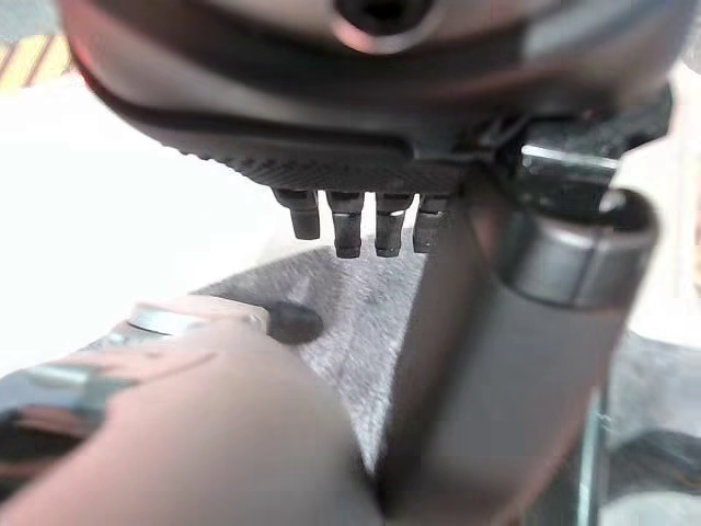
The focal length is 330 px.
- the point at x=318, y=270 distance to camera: 0.627 m.
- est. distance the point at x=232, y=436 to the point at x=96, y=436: 0.034 m.
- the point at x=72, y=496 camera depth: 0.066 m.
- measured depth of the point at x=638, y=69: 0.047 m.
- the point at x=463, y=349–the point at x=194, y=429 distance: 0.084 m.
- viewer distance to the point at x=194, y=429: 0.098 m.
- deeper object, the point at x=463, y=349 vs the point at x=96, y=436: The point at x=96, y=436.
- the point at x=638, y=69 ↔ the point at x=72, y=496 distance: 0.124 m.
